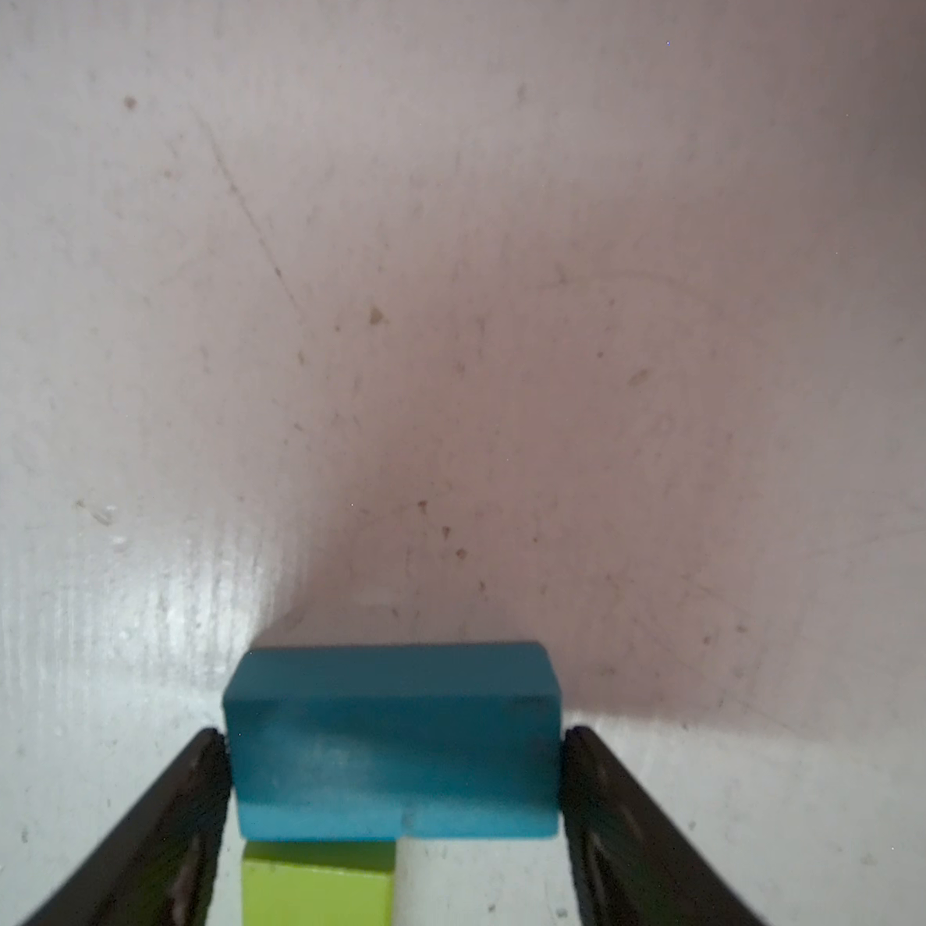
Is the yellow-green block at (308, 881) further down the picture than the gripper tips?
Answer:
Yes.
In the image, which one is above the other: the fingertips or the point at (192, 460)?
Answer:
In the image, the point at (192, 460) is above the fingertips.
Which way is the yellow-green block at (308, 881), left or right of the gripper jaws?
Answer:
Left, that's it.
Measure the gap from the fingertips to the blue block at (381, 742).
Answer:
About 0.7 cm straight-line.
